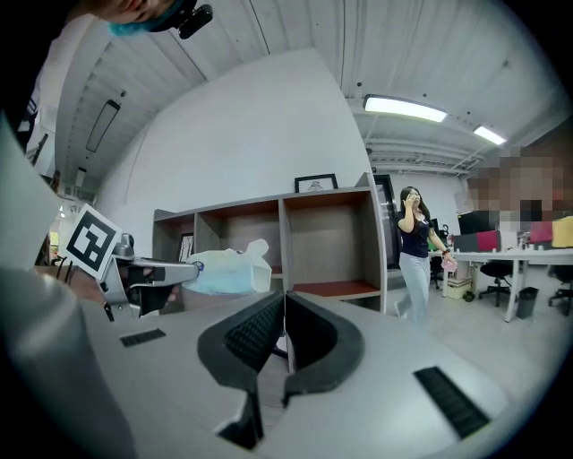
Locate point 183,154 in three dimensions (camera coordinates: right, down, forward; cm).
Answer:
(-66.0, -45.0, 66.1)

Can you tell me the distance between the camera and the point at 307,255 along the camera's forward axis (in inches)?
18.01

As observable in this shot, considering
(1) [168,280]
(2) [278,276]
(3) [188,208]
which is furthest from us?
(3) [188,208]

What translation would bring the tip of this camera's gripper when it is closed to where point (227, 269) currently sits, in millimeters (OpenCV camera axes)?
(-82, 11, 79)

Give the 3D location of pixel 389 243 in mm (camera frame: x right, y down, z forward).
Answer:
(2440, 413, 2808)

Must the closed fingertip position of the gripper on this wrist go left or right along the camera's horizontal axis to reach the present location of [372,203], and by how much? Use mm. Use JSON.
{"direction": "right", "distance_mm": 231}

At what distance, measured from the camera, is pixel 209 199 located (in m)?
0.567

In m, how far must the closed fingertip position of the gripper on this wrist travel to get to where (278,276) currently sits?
0.248

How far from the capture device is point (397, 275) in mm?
2488

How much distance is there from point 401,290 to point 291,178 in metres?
3.181

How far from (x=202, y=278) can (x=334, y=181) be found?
1.551 ft

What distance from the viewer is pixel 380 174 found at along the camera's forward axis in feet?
9.728

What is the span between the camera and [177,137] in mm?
712

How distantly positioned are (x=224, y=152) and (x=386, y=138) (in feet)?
8.765

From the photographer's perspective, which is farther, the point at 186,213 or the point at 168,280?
the point at 186,213

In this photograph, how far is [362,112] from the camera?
1.291 metres

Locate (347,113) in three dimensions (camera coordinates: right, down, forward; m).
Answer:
(0.284, -0.538, 0.500)

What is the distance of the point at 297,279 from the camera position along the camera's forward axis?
45.1 centimetres

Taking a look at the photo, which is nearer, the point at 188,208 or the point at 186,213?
the point at 186,213

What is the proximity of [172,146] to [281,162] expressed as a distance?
889mm

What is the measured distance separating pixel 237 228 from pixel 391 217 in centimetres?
359.8

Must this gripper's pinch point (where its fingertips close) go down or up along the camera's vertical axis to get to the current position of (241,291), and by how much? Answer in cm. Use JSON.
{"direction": "down", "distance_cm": 4.0}

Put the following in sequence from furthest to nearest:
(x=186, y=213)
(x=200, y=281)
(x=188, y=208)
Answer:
(x=188, y=208), (x=186, y=213), (x=200, y=281)

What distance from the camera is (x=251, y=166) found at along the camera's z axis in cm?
54.7

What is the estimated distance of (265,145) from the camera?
0.549 metres

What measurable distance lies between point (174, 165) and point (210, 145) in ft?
1.024

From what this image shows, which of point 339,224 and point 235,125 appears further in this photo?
point 235,125
